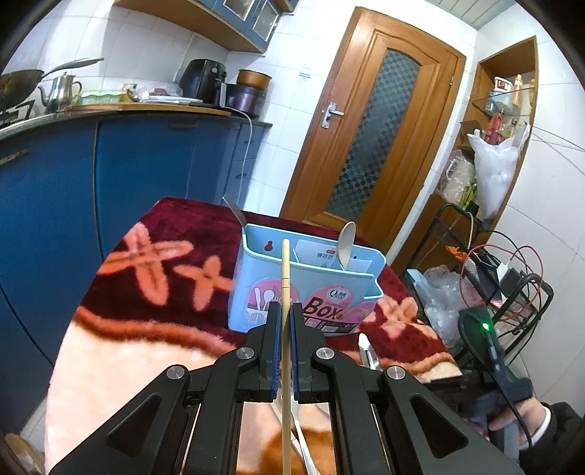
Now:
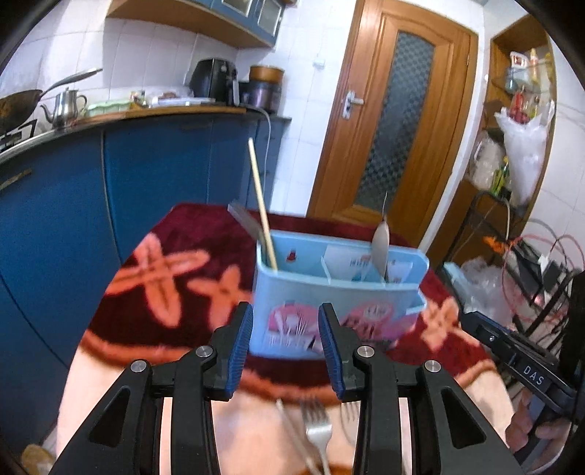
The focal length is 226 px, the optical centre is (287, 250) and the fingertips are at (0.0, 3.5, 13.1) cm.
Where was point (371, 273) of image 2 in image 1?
[335, 263]
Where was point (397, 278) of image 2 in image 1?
[358, 270]
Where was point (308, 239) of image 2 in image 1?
[283, 233]
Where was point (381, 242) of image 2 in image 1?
[345, 238]
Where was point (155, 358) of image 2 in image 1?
[146, 331]
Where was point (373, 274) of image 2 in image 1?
[336, 264]
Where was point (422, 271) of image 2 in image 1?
[380, 267]
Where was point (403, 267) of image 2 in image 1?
[364, 262]
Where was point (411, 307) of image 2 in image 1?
[368, 295]
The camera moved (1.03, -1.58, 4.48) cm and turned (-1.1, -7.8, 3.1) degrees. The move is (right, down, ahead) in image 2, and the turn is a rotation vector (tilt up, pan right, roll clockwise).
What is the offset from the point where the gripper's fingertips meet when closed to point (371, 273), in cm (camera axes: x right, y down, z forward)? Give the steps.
Match in image 1: (335, 263)
Lens distortion: small
With the camera's turn undone = (335, 263) rotated by (1.1, 7.8, -3.1) degrees = (369, 256)
Parallax in y = 256 - 273 = -17 px
Pixels from centre = 256 - 250 = 6 px
Depth = (focal length * move down - pixels from centre * move ahead) / parallax = (226 * (-1.58) - 6 * 4.48) / (-17) = (-357.08 - 26.88) / (-17) = -383.96 / (-17) = 22.6 cm
Right of the camera ~ 8.8 cm
Down from the camera ~ 2.4 cm
From the fingertips = (right, down, depth) - fingertips = (8.8, 2.4, 22.6) - (0.0, 3.5, 13.1) = (8.8, -1.1, 9.5) cm
Between the fingers? no
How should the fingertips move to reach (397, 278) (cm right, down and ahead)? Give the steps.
Match in image 1: (358, 270)
Lens distortion: too large to triangulate
Depth ~ 25.4 cm
Right of the camera ~ 13.5 cm
Down from the camera ~ 3.5 cm
From the fingertips = (right, down, depth) - fingertips = (13.5, 3.5, 25.4) - (0.0, 3.5, 13.1) = (13.5, 0.0, 12.3) cm
Between the fingers? no
